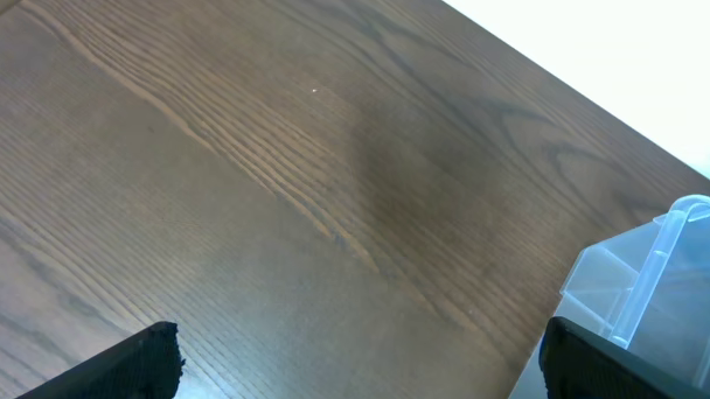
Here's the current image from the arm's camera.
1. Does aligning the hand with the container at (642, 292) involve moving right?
Yes.
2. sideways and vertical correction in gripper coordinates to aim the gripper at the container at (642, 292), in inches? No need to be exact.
9 in to the right / 4 in down.
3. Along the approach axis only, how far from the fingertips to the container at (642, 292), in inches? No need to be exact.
6 in.
